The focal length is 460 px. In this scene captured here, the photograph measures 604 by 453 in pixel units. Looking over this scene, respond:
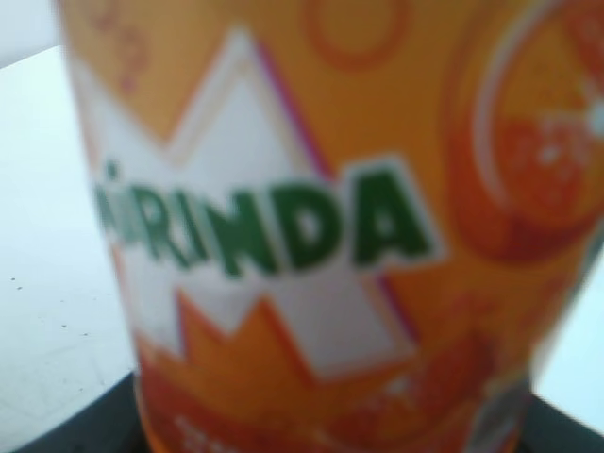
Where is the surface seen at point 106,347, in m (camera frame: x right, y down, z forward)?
(-0.088, 0.061, 0.211)

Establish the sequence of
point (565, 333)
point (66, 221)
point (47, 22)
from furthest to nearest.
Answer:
point (47, 22)
point (66, 221)
point (565, 333)

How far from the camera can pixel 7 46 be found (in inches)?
21.27

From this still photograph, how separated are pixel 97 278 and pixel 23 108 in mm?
267

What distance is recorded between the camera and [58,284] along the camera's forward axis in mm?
243

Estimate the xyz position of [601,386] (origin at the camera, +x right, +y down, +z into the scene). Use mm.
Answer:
(133, 78, 207)

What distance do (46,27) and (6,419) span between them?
565 mm

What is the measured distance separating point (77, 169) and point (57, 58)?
29.2 cm

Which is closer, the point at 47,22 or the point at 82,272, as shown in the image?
the point at 82,272

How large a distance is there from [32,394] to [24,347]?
0.095ft

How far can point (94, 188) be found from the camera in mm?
326

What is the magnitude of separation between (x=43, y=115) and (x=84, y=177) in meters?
0.129

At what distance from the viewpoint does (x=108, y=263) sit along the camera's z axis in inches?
10.21

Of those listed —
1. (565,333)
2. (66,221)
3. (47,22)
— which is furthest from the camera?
(47,22)

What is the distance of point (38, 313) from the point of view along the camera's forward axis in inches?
8.86

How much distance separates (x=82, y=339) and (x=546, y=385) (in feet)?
0.686

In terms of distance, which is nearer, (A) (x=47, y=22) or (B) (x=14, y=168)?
(B) (x=14, y=168)

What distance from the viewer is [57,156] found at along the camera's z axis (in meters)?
0.360

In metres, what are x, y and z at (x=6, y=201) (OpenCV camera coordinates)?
(-0.190, -0.006, 0.301)

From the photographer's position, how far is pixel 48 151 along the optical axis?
1.197 feet

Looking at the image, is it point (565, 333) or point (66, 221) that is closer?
point (565, 333)

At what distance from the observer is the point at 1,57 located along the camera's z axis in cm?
53.3

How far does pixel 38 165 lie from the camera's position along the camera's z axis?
1.133ft
